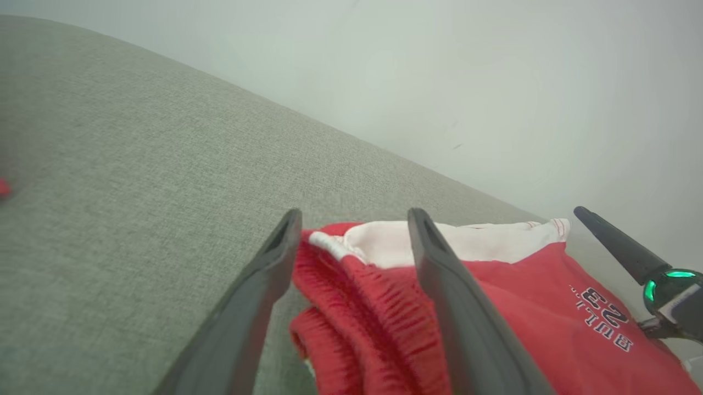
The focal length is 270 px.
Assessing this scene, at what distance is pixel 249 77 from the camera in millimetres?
460

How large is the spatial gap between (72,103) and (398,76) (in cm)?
42.5

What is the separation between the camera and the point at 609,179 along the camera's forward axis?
1.880 ft

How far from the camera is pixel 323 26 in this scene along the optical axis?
415 mm

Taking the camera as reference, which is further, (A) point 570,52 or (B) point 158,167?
(A) point 570,52

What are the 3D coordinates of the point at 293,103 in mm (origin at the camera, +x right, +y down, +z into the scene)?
(-110, -197, 488)

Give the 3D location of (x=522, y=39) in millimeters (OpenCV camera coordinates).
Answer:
(272, -277, 419)

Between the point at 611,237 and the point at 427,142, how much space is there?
1.135ft

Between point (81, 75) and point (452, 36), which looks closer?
point (81, 75)

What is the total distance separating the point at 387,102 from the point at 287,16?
21.1 centimetres

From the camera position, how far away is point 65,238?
0.359ft

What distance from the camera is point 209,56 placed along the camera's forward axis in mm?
441

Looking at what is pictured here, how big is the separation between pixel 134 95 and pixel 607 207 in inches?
34.78

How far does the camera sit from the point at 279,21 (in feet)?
1.351

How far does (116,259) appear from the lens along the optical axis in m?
0.113

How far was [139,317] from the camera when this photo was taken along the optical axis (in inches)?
4.04

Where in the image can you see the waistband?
(351, 306)

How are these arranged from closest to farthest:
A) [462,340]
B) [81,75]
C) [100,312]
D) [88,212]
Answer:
1. [462,340]
2. [100,312]
3. [88,212]
4. [81,75]
